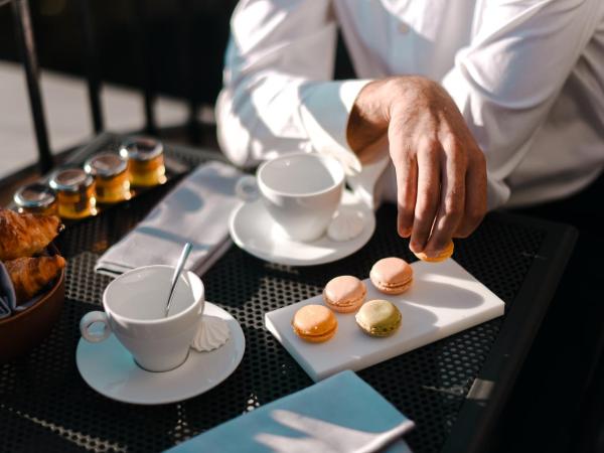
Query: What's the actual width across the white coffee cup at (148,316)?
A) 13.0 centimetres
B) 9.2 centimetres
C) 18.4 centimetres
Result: B
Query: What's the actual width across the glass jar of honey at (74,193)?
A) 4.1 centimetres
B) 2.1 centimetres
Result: A
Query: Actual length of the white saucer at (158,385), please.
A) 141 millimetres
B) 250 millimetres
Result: A
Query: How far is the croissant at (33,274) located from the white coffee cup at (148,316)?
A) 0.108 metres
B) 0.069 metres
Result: A
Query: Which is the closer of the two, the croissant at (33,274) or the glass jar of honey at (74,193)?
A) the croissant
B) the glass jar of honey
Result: A
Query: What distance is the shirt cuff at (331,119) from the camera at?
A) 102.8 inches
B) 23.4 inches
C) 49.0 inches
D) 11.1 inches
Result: C
